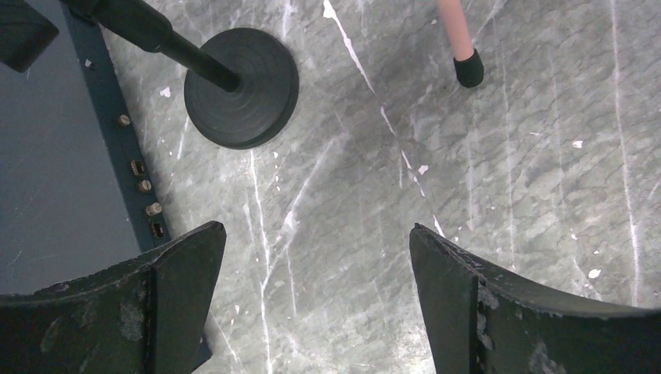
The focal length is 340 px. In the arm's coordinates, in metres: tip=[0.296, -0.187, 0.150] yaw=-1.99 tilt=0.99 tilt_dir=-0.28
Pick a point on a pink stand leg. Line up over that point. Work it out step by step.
Pink stand leg: at (469, 68)
Going straight down, the gripper lands at: (358, 224)
Gap right in the picture ~ 0.087 m
Gap up in the picture ~ 0.115 m
Picture right, in the arm's axes = (cos(yaw), sin(yaw)) = (cos(-1.99), sin(-1.99)) = (-0.407, -0.913)
Picture up, in the arm's axes = (-sin(yaw), cos(yaw)) = (0.913, -0.407)
Move = gap right * picture right + gap up * picture up = 0.087 * (-0.407, -0.913) + 0.115 * (0.913, -0.407) = (0.070, -0.126) m
Target = tip + move = (0.296, -0.187) + (0.070, -0.126) = (0.366, -0.313) m
Distance to move = sqrt(0.070**2 + (-0.126)**2) = 0.144 m
Lined up before moving (within 0.02 m)? 0.144 >= 0.02, so no
